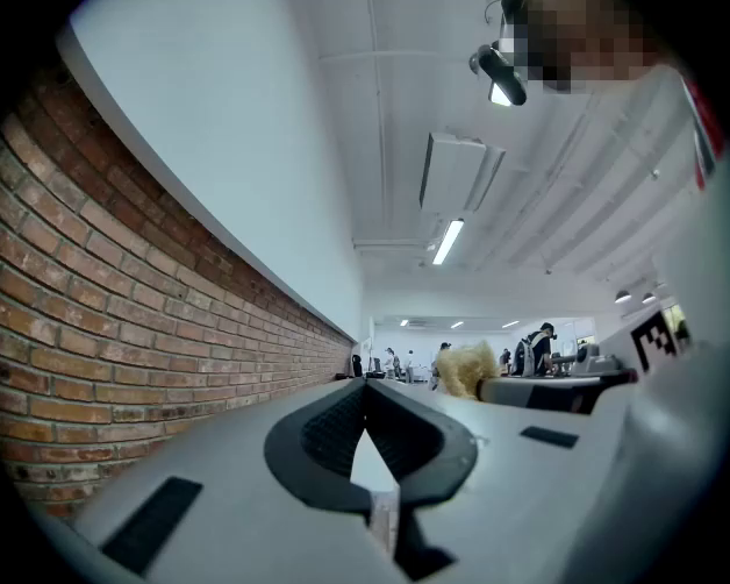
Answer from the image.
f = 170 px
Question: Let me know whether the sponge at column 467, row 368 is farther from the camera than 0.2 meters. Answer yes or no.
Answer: No.

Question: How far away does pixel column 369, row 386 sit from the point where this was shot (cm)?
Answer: About 9.7 centimeters.

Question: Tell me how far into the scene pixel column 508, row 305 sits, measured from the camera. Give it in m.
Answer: About 3.714 meters.

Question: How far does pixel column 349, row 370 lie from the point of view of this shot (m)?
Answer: About 3.433 meters.

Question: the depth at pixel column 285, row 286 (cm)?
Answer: About 91.9 centimeters.

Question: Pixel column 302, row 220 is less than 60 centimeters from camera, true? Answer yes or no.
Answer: No.

